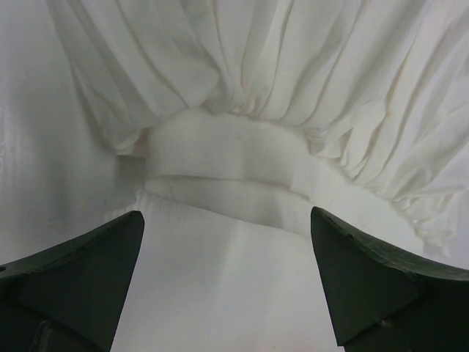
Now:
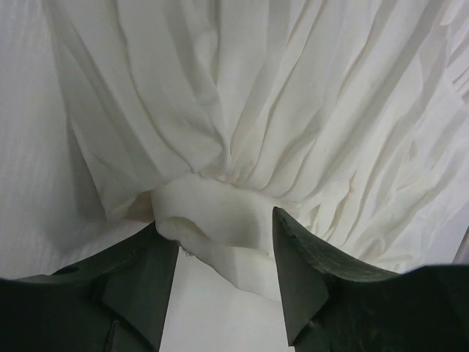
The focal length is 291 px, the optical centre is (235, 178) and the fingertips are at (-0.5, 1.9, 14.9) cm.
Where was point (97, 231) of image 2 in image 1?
[113, 163]
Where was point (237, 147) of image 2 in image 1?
[249, 71]
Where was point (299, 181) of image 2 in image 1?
[322, 104]
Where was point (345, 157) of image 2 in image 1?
[376, 71]
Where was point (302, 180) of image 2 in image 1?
[325, 103]
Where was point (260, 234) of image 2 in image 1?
[280, 168]
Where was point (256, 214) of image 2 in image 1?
[275, 148]
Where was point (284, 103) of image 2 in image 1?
[298, 11]
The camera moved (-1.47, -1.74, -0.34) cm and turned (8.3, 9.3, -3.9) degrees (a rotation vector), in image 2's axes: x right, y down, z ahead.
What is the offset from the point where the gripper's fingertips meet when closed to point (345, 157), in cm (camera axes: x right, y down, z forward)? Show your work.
Match in image 1: (376, 71)
Lens distortion: small
Corrected for the turn = (376, 71) rotated by (-8.3, -9.3, 3.9) degrees = (322, 129)
Disparity in y = 129 − 157 = -28 px
Pixels from centre = 129 − 178 = -49 px
Depth = (focal length × move down − pixels from centre × move ahead) ÷ disparity = (291 × (-1.74) − (-49) × (-0.34)) ÷ (-28) = (-506.34 − 16.66) ÷ (-28) = -523 ÷ (-28) = 18.7 cm
Right of the camera = (x − centre x) × depth ÷ focal length = (345 − 235) × 18.7 ÷ 291 = 7.1 cm
Down from the camera = (y − centre y) × depth ÷ focal length = (157 − 178) × 18.7 ÷ 291 = -1.3 cm
Offset = (right, down, depth) − fingertips = (7.1, -1.3, 18.7) − (-0.5, 1.9, 14.9) = (7.6, -3.2, 3.8) cm
Between the fingers? no
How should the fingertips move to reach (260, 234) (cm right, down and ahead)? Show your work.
Match in image 1: (280, 168)
Lens distortion: small
Corrected for the turn = (280, 168) rotated by (-8.3, -9.3, 3.9) degrees = (232, 212)
Disparity in x = 232 − 260 = -28 px
Pixels from centre = 232 − 235 = -3 px
Depth = (focal length × move right − pixels from centre × move ahead) ÷ disparity = (291 × (-1.47) − (-3) × (-0.34)) ÷ (-28) = (-427.77 − 1.02) ÷ (-28) = -428.79 ÷ (-28) = 15.3 cm
Right of the camera = (x − centre x) × depth ÷ focal length = (260 − 235) × 15.3 ÷ 291 = 1.3 cm
Down from the camera = (y − centre y) × depth ÷ focal length = (234 − 178) × 15.3 ÷ 291 = 2.9 cm
Offset = (right, down, depth) − fingertips = (1.3, 2.9, 15.3) − (-0.5, 1.9, 14.9) = (1.8, 1.0, 0.4) cm
Between the fingers? yes
